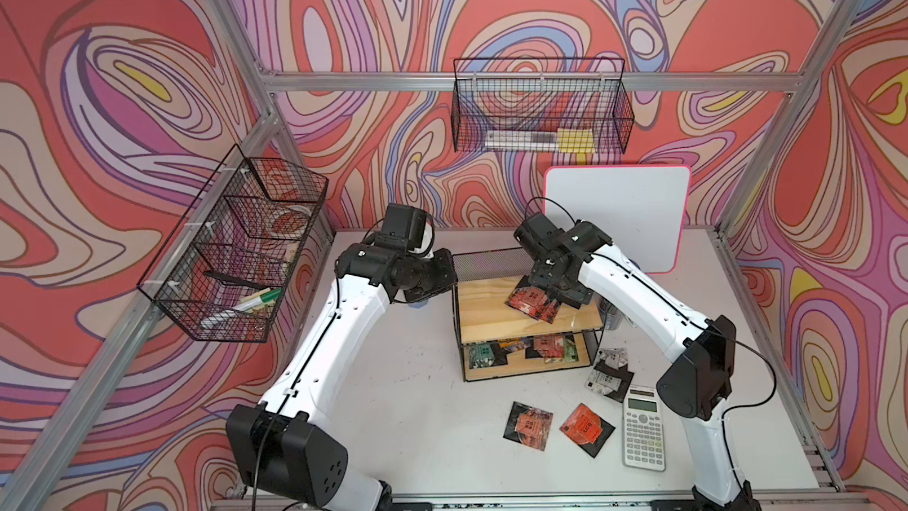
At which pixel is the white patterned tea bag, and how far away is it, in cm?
(610, 375), 92.2 cm
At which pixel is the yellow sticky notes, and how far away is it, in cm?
(568, 136), 92.4 cm
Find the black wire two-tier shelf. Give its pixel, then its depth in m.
(496, 337), 0.822 m
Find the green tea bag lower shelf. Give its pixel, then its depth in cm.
(481, 355), 94.6 cm
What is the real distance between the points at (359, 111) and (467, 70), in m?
0.28
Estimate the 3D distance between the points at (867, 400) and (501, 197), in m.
0.92
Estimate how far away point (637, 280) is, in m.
0.57
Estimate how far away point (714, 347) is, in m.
0.56
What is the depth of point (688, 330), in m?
0.53
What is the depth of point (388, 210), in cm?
60.1
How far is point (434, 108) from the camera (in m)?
0.98
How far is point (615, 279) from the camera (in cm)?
57.4
